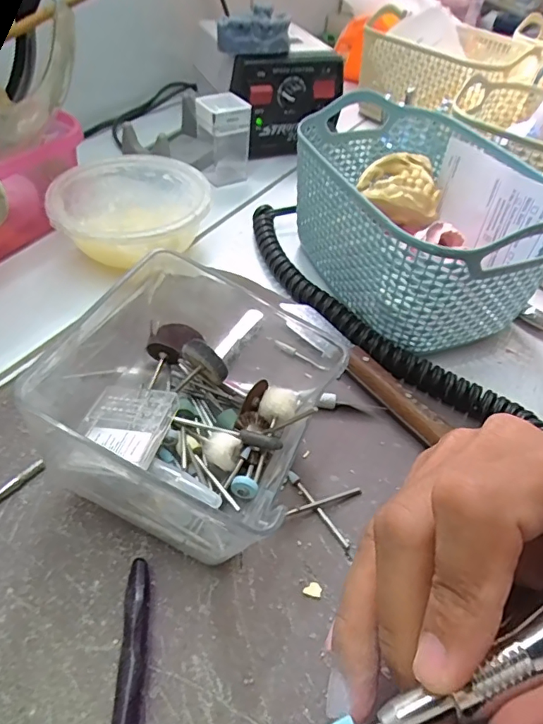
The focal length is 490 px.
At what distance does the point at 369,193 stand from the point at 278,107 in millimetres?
161

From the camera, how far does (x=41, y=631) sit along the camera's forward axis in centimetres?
18.1

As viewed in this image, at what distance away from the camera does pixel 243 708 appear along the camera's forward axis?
0.17 metres

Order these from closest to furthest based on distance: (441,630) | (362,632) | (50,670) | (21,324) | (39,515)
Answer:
(441,630) < (362,632) < (50,670) < (39,515) < (21,324)

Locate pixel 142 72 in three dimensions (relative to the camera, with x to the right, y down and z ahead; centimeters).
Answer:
(-15.1, -33.9, 57.8)

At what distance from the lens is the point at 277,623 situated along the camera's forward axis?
0.622 ft

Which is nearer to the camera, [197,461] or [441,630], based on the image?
[441,630]

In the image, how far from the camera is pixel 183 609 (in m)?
0.19

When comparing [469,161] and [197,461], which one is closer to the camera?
[197,461]

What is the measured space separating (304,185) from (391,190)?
0.185 feet

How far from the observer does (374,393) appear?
26.3 centimetres

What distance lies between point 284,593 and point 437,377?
14.1 cm

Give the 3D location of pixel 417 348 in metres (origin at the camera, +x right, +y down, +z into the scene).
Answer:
(0.085, -0.008, 0.286)

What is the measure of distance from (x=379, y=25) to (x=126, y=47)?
297 millimetres

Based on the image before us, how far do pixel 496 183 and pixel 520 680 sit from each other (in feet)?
0.94

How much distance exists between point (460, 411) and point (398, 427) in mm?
39

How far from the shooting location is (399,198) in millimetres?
326

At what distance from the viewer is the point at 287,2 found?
2.425 feet

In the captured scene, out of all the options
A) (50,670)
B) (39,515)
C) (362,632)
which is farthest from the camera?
(39,515)

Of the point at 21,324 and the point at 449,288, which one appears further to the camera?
the point at 21,324

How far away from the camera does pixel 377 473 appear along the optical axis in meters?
0.24

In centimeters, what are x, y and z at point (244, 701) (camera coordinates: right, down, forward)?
(-0.9, 11.7, 17.1)

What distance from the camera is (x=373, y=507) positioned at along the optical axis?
0.23 meters
